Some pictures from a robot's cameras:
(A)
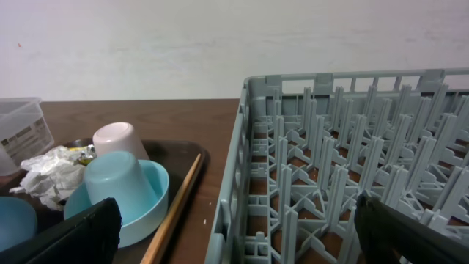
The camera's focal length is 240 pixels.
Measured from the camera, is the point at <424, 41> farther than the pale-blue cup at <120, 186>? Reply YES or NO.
YES
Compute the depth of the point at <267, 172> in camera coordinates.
About 345 millimetres.
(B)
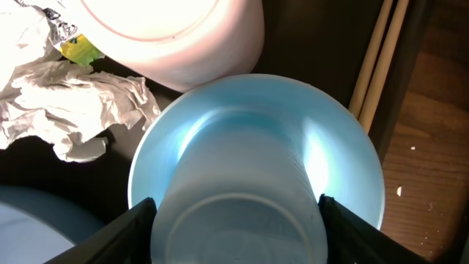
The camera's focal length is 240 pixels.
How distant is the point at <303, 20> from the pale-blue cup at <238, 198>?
My estimate is 122 millimetres.
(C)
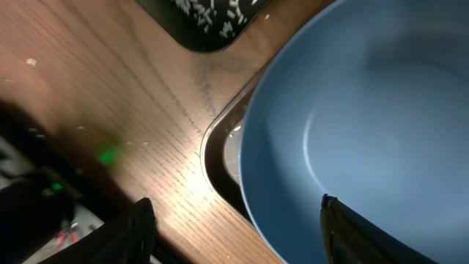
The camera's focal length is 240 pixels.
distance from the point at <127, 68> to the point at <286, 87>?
Best guess: 135 millimetres.
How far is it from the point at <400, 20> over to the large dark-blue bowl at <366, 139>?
Roughly 81 millimetres in a straight line.
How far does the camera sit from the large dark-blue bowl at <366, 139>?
I'd estimate 176 millimetres.
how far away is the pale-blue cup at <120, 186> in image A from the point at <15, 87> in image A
approx 745 millimetres
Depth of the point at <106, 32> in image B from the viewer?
Around 66 millimetres.
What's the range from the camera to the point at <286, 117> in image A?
It's 468 millimetres away.
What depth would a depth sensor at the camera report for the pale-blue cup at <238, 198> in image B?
It's about 68 millimetres away.
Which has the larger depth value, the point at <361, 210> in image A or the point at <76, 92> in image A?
the point at <76, 92> in image A
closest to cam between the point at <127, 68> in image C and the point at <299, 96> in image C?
the point at <299, 96> in image C
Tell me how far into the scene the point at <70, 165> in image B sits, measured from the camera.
Maybe 165 millimetres.
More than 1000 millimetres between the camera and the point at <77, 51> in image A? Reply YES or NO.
NO
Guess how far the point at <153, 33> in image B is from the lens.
I'd estimate 67 millimetres.
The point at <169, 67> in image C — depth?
About 195 millimetres.
